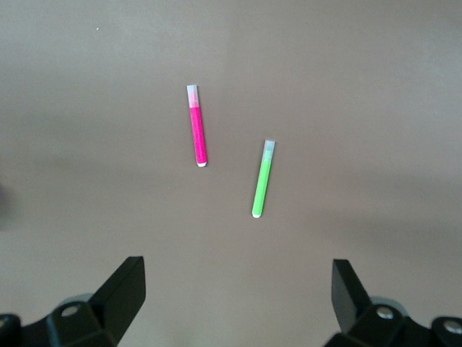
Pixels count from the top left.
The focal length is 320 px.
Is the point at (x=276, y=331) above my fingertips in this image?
No.
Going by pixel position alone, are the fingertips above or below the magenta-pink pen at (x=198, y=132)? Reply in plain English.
The fingertips appear below the magenta-pink pen at (x=198, y=132) in the photo.
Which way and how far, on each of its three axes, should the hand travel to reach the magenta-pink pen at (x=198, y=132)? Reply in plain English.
That's 3.6 inches left, 1.9 inches up and 14.2 inches forward.
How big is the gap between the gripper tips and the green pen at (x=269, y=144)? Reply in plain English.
About 14.1 inches.
